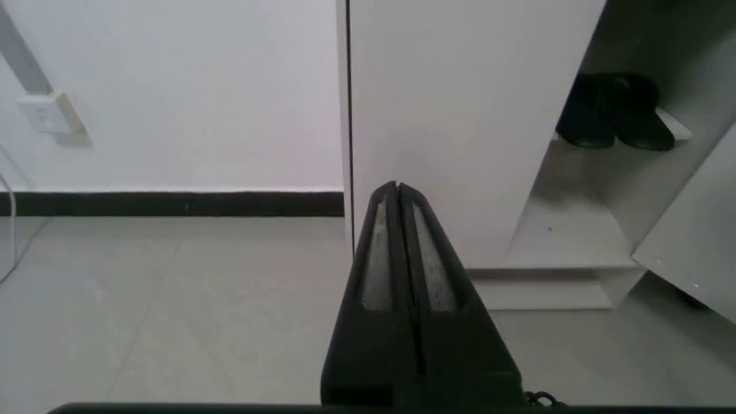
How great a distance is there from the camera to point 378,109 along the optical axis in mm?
474

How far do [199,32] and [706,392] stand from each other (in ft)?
3.818

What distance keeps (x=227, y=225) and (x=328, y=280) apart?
317mm

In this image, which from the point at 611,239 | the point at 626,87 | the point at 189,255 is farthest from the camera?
the point at 189,255

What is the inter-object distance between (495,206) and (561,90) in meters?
0.196

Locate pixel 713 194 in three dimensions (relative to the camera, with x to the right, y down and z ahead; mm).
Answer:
(524, -25, 559)

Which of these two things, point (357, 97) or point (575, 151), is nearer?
point (357, 97)

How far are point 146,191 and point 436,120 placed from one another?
2.600 ft

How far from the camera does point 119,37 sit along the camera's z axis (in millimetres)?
708

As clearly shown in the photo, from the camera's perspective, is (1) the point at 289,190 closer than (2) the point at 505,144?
No

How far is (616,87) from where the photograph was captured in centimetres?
64.2

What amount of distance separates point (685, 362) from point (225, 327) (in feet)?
3.035

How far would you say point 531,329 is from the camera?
0.781m

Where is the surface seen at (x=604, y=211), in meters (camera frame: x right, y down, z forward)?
(0.510, -0.001, 0.797)

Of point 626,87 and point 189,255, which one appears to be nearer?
point 626,87

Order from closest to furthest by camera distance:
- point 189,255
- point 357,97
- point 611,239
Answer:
point 357,97 < point 611,239 < point 189,255

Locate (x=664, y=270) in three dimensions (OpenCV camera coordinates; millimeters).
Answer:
(525, 105, 654)

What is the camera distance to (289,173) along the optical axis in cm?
91.8

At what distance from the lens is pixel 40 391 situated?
0.687 metres

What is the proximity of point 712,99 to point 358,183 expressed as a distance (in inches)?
21.54

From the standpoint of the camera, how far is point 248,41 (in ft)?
2.345

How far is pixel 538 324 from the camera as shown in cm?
78.9

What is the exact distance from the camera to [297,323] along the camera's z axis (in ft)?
2.574
